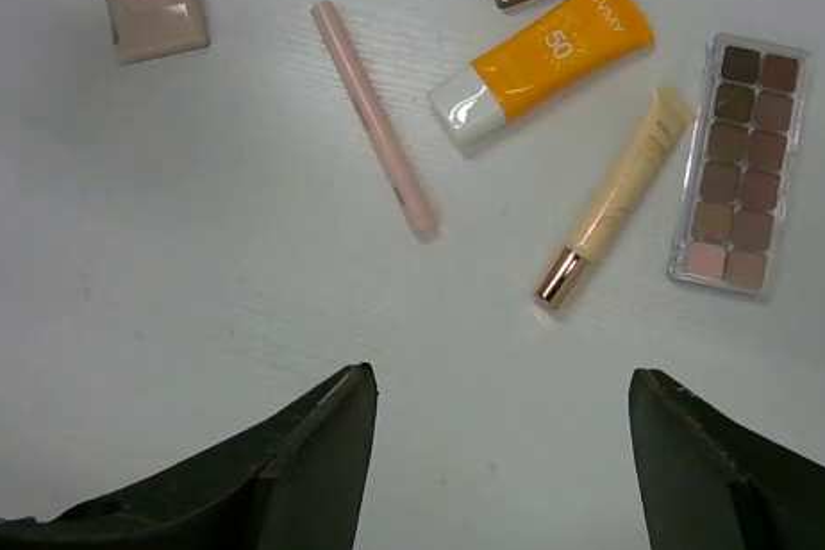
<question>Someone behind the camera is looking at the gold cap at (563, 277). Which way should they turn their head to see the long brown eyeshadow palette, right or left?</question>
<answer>Right</answer>
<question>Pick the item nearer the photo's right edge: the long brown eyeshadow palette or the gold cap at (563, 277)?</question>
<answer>The long brown eyeshadow palette</answer>
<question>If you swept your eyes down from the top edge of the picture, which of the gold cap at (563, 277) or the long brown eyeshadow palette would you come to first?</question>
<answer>The long brown eyeshadow palette</answer>
